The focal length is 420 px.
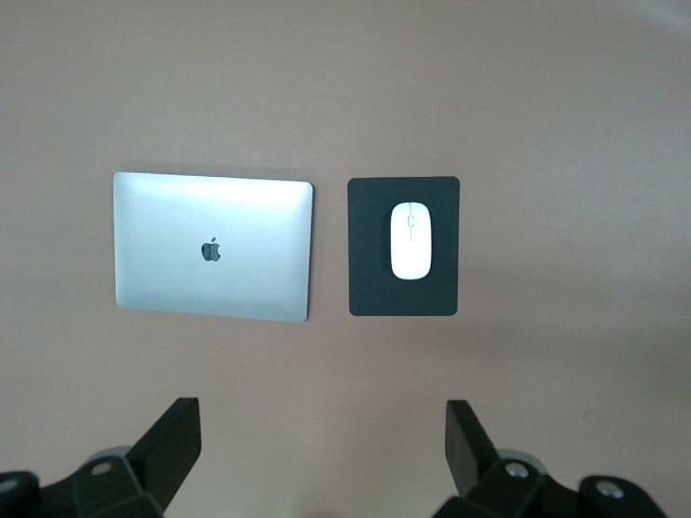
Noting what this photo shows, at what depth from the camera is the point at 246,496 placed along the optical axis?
0.703m

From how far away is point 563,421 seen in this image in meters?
0.655

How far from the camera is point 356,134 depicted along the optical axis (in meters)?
0.611

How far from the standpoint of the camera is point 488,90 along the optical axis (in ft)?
1.946

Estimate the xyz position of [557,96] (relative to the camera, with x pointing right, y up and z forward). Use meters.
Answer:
(0.296, 0.237, 0.590)

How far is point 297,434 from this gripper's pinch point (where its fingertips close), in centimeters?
56.6

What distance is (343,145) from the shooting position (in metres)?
0.614

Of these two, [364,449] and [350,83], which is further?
[364,449]

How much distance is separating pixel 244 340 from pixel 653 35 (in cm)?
73.6

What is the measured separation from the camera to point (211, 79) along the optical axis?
2.004 ft

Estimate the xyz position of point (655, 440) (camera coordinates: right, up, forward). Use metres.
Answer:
(0.482, -0.279, 0.652)

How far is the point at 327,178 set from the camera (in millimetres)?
622

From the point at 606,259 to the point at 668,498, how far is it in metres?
0.403

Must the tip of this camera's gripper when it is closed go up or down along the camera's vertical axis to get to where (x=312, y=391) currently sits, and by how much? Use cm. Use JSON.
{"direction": "down", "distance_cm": 14.2}

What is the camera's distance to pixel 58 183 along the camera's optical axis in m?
0.643

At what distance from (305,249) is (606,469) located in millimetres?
593

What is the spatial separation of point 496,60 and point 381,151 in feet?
0.667

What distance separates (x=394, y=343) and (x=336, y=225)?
205mm

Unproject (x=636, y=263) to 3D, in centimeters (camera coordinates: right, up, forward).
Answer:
(42.7, 0.0, 61.6)

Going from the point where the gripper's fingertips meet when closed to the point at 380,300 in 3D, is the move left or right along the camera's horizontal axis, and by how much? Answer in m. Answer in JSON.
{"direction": "right", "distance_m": 0.059}

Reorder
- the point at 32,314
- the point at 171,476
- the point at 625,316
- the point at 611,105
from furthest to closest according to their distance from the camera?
the point at 32,314, the point at 625,316, the point at 611,105, the point at 171,476

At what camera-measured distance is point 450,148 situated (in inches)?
23.88

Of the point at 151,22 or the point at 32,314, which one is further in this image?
the point at 32,314

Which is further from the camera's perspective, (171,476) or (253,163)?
(253,163)

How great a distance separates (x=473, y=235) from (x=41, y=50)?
0.699m

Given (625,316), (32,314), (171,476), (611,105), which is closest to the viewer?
(171,476)

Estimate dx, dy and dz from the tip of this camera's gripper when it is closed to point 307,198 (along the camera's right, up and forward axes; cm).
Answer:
(-5.1, 15.9, 45.3)
